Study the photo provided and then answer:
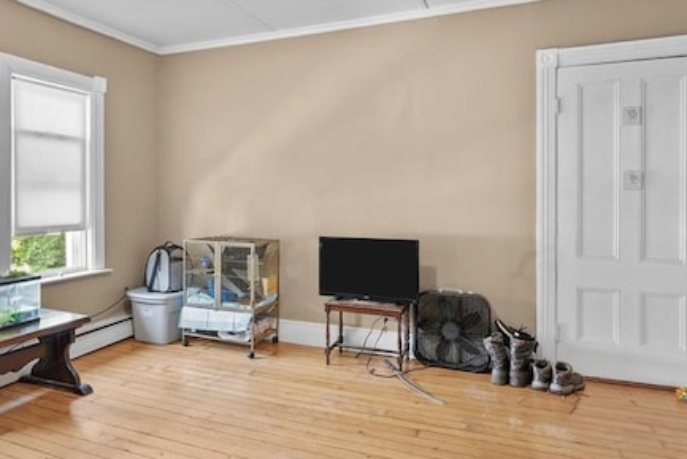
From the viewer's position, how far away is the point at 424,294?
12.5 ft

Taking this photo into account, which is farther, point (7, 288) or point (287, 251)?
point (287, 251)

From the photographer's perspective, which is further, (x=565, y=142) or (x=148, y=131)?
(x=148, y=131)

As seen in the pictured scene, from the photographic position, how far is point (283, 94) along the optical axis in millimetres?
4183

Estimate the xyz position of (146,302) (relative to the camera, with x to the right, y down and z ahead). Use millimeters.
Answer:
(-1716, 633, 4087)

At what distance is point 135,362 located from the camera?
3.65 m

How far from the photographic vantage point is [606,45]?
344cm

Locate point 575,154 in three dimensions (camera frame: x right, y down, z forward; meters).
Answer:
(1.57, -0.52, 3.55)

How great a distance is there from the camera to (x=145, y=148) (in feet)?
14.7

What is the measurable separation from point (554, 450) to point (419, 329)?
134 cm

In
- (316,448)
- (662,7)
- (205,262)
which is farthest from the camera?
(205,262)

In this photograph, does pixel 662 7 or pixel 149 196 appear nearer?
pixel 662 7

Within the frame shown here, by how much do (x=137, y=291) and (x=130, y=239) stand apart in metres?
0.49

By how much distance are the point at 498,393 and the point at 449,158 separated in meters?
1.69

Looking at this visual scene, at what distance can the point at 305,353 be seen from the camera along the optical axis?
13.2 ft

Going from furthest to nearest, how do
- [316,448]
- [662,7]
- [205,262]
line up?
[205,262]
[662,7]
[316,448]

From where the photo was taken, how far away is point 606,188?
3.52 meters

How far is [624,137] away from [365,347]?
2372mm

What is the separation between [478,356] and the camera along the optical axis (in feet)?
12.1

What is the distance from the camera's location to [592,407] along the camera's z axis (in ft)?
10.4

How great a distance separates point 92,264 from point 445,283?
2.91 meters

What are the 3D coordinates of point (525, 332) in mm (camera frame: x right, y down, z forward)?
(1284, 733, 3692)

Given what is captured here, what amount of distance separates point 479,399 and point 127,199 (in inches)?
130
